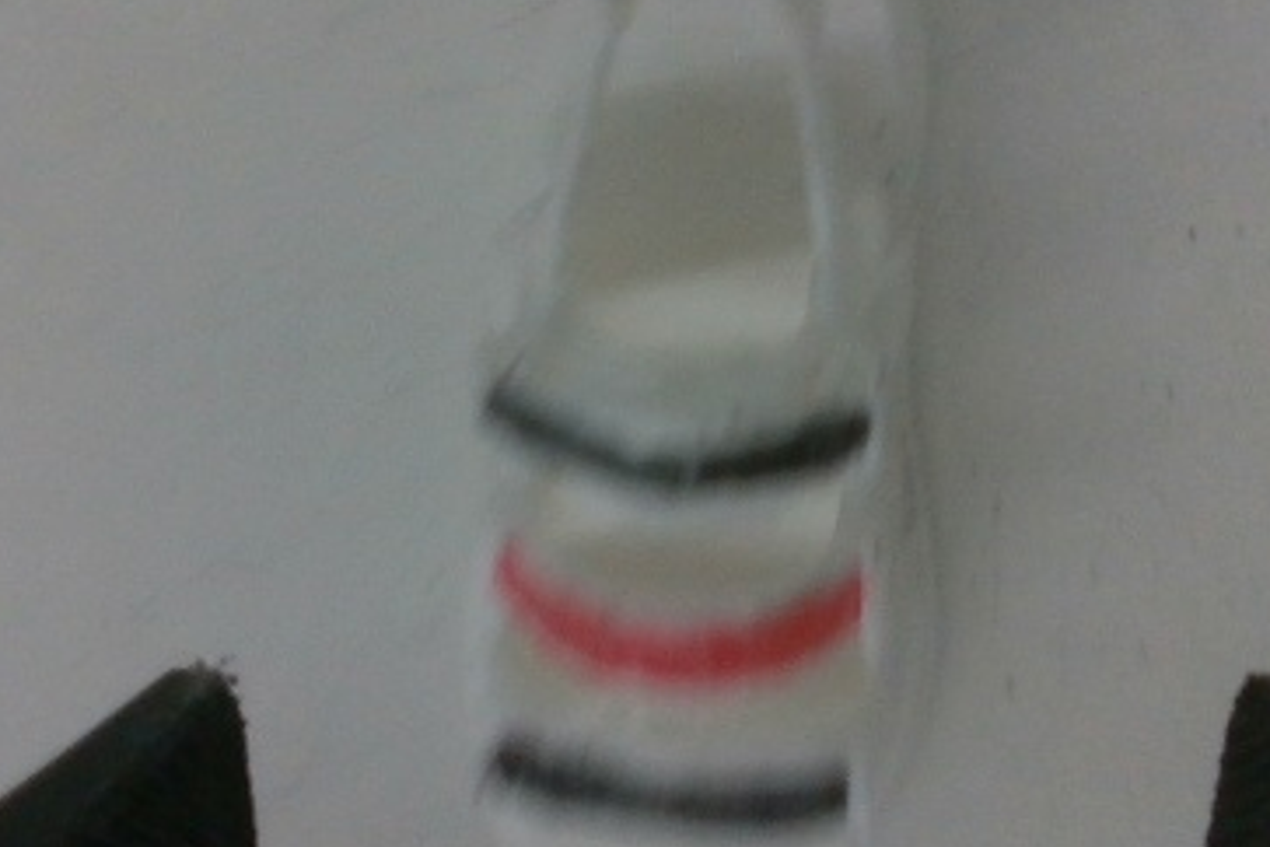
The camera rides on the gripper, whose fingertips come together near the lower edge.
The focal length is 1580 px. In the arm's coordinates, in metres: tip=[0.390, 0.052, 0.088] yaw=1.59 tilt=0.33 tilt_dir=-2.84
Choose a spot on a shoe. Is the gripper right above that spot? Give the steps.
Shoe: pixel (701, 456)
Where the gripper would land: (733, 690)
Gap right in the picture ≈ -0.005 m
Gap up in the picture ≈ 0.022 m
Picture right, in the arm's axes = (cos(yaw), sin(yaw)) = (cos(1.59), sin(1.59)) = (-0.019, 1.000)
Picture up, in the arm's axes = (-sin(yaw), cos(yaw)) = (-1.000, -0.019)
Move = gap right × picture right + gap up × picture up = -0.005 × (-0.019, 1.000) + 0.022 × (-1.000, -0.019) = (-0.022, -0.005) m
Goal = tip + move = (0.390, 0.052) + (-0.022, -0.005) = (0.368, 0.047) m
Length of the move = √((-0.022)² + (-0.005)²) = 0.023 m
Lined up (within 0.02 m)? 0.023 ≥ 0.02, so no
